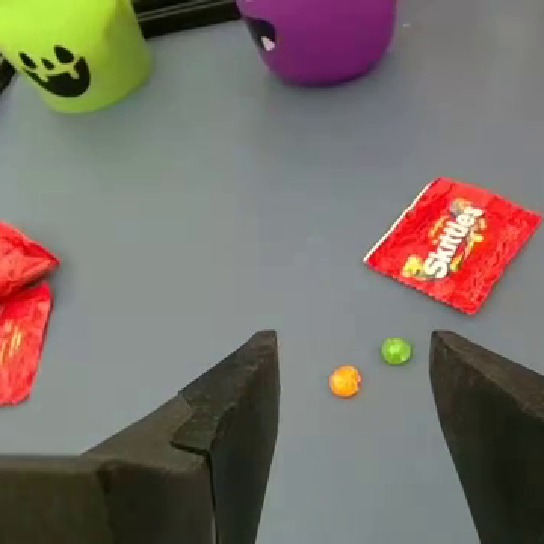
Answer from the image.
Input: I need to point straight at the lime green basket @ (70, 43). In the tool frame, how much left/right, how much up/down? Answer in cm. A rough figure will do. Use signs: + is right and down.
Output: (-21, -10)
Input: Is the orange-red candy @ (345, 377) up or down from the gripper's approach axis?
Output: down
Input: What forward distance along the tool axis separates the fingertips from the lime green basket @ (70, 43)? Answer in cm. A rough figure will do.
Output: 35
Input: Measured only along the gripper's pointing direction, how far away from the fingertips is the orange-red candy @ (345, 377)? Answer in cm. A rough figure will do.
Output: 12
